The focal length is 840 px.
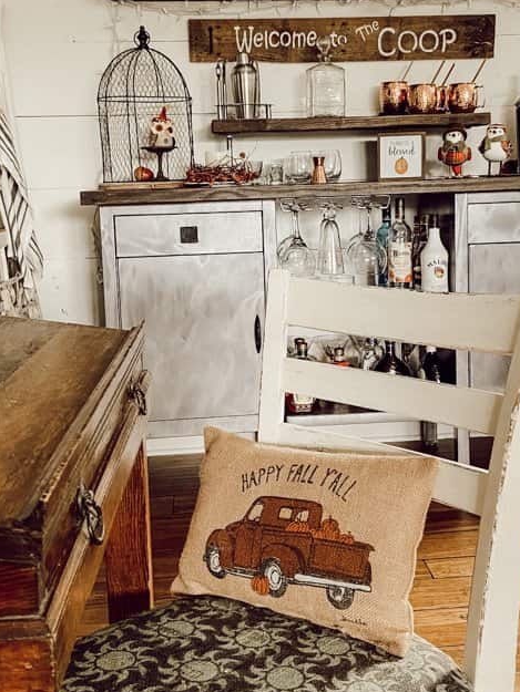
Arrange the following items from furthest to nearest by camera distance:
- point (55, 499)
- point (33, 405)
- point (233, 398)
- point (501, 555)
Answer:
point (233, 398), point (501, 555), point (33, 405), point (55, 499)

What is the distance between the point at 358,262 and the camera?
3.21 meters

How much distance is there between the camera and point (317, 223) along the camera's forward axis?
10.7 ft

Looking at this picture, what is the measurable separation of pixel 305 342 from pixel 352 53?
1148 millimetres

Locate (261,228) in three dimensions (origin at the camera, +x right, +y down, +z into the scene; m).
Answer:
(0.00, -0.39, 2.78)

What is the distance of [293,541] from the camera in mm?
1093

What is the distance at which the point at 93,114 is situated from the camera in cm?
317

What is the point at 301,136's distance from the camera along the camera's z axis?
3.22 metres

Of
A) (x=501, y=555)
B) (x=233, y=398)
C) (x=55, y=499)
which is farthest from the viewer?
(x=233, y=398)

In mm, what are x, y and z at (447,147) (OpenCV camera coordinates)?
(706, -747, 3080)

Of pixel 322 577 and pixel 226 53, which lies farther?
pixel 226 53

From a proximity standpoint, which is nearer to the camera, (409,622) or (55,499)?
(55,499)

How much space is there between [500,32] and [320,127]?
886 millimetres

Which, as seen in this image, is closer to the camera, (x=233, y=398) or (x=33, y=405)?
(x=33, y=405)

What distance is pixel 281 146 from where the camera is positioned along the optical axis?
3233 millimetres

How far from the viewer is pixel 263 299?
2.83 m

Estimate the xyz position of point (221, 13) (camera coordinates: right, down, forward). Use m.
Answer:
(-0.15, -1.28, 3.14)

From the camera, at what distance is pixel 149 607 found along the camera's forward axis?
130 centimetres

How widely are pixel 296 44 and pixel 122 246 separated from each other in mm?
1112

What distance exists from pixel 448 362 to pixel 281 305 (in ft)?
5.99

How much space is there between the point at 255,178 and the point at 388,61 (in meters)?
0.73

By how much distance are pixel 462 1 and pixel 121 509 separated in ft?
8.90

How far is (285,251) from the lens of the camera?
309 centimetres
